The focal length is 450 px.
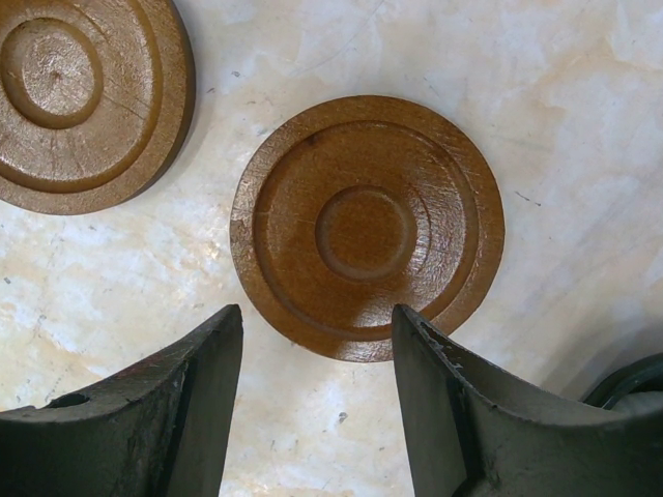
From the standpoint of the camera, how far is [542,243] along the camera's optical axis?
0.622 ft

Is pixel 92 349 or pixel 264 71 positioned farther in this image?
pixel 92 349

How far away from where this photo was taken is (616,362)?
0.660 feet

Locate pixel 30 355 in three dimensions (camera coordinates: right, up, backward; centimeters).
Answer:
(-14.3, -5.1, -20.9)

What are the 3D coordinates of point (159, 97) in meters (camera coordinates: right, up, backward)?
(-0.066, 0.058, -0.171)

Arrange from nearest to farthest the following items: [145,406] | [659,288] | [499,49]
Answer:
[145,406] → [499,49] → [659,288]

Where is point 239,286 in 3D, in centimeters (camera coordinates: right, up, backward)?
(-4.0, -1.7, -19.7)

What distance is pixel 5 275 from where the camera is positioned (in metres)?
0.200

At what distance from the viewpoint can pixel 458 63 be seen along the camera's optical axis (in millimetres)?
174

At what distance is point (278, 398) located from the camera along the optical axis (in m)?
0.210

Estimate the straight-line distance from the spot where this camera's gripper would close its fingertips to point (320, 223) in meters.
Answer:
0.048

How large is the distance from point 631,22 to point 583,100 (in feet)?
0.104

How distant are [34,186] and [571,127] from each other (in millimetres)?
218

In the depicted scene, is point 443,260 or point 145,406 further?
point 443,260

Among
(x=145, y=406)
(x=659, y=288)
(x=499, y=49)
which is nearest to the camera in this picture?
(x=145, y=406)

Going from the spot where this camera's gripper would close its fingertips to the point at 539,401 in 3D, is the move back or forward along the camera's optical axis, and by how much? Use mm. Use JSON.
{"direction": "back", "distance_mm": 77}

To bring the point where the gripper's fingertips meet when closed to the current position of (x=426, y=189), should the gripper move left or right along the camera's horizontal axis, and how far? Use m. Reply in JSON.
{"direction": "right", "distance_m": 0.042}

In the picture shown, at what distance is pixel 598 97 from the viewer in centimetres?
17.5

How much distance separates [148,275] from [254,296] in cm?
5.1

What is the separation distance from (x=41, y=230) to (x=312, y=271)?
12.1 cm

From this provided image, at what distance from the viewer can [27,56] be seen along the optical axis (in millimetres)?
171

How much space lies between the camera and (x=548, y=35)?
17.1cm

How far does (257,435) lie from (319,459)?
1.29 inches

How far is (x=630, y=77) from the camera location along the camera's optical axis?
6.81 inches

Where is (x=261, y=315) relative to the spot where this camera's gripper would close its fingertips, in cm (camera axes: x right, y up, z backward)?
(-2.7, -0.8, -5.2)

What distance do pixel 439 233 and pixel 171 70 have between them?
0.397ft

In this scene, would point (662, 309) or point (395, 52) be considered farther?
point (662, 309)
